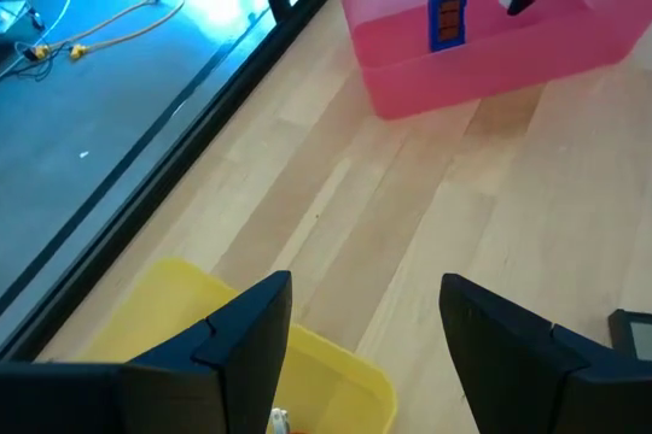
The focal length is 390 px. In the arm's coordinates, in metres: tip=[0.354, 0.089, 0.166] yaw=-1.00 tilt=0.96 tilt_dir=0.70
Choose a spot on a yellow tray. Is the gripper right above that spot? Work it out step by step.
Yellow tray: at (186, 295)
Where the gripper would land: (398, 400)
Gap right in the image ≈ -0.148 m
Gap up in the image ≈ 0.073 m
Image right, in the arm's axes = (cos(yaw), sin(yaw)) = (cos(-1.00), sin(-1.00)) = (0.540, -0.841)
Image up, in the arm's axes = (-sin(yaw), cos(yaw)) = (0.841, 0.540)
Move = gap right · image right + gap up · image up = -0.148 · (0.540, -0.841) + 0.073 · (0.841, 0.540) = (-0.019, 0.164) m
Goal = tip + move = (0.354, 0.089) + (-0.019, 0.164) = (0.335, 0.253) m
Distance to move = √((-0.019)² + 0.164²) = 0.165 m
Lined up (within 0.02 m)? 0.165 ≥ 0.02, so no
